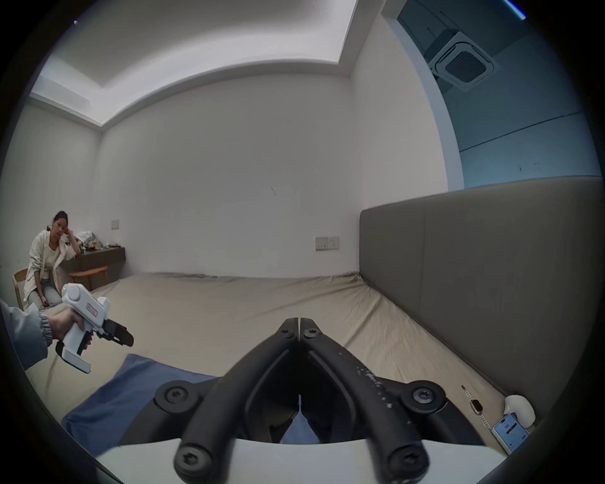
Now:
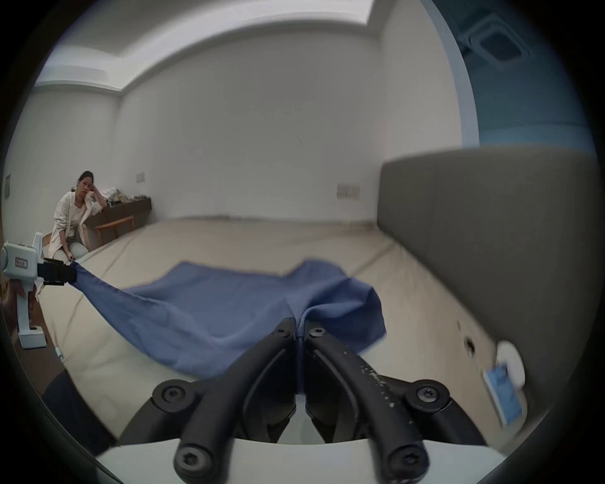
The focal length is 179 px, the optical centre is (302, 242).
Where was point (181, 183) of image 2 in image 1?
[154, 235]
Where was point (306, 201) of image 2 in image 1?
[284, 257]
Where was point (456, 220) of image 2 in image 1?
[450, 274]
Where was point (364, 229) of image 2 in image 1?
[347, 281]
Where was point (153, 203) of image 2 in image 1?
[127, 254]
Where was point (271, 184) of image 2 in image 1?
[247, 240]
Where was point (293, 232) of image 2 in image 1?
[272, 294]
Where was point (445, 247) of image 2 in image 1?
[440, 303]
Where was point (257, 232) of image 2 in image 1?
[234, 296]
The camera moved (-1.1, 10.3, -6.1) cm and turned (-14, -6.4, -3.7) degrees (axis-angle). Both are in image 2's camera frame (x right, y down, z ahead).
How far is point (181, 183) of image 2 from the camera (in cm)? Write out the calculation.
Match in image 1: (154, 235)
Lens distortion: too large to triangulate
Estimated depth ~ 139.3 cm
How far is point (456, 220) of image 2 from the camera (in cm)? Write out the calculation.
Match in image 1: (450, 274)
Lens distortion: too large to triangulate
Estimated depth ~ 45.0 cm
